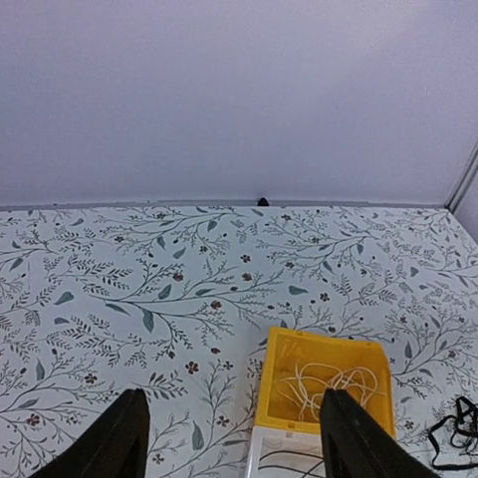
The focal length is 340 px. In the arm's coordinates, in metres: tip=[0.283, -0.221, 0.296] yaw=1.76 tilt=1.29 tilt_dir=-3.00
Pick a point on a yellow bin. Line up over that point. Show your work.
Yellow bin: pixel (293, 349)
Where the gripper would land: below the picture
Error right in the picture ~ 0.109 m
Error up in the picture ~ 0.154 m
Picture right, in the arm's axes = (cos(yaw), sin(yaw)) = (cos(1.76), sin(1.76)) = (-0.188, 0.982)
Picture up, in the arm's axes = (-sin(yaw), cos(yaw)) = (-0.982, -0.188)
Move = error right * picture right + error up * picture up = 0.109 * (-0.188, 0.982) + 0.154 * (-0.982, -0.188) = (-0.172, 0.078) m
Goal = tip + move = (0.283, -0.221) + (-0.172, 0.078) = (0.111, -0.143) m
Length of the move = sqrt((-0.172)**2 + 0.078**2) = 0.189 m
Lined up to begin with (within 0.02 m)? 0.189 >= 0.02, so no
